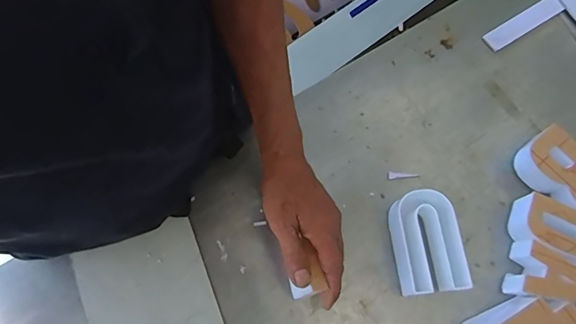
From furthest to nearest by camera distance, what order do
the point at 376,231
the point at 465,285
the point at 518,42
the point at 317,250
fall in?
1. the point at 518,42
2. the point at 376,231
3. the point at 465,285
4. the point at 317,250

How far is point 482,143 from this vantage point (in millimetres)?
586

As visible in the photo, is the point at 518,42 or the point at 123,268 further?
the point at 518,42

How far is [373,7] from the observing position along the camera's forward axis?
4.928ft

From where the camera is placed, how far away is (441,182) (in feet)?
1.85

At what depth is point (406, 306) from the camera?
514 mm

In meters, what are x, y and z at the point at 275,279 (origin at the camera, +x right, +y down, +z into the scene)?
(-0.015, 0.134, 0.517)

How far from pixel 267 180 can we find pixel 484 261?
0.953 feet

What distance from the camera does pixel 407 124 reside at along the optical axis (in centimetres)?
58.5

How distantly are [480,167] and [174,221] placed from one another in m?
0.39

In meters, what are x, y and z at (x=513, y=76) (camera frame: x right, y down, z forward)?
(0.304, -0.115, 0.618)

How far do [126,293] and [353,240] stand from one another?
0.27m

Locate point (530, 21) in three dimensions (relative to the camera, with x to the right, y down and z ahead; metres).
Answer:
(0.338, -0.197, 0.640)

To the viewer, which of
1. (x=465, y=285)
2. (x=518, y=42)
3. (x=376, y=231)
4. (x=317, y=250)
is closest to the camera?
(x=317, y=250)

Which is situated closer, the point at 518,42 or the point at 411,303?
the point at 411,303

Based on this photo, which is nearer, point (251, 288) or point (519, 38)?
point (251, 288)

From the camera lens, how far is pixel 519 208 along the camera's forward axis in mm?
549

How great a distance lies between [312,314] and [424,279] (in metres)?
0.13

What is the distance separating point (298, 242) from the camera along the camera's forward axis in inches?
16.92

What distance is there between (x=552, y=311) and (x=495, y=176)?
167 millimetres

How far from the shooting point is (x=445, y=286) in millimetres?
492

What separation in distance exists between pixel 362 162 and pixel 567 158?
23.3 centimetres

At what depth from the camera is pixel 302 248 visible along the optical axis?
16.99 inches
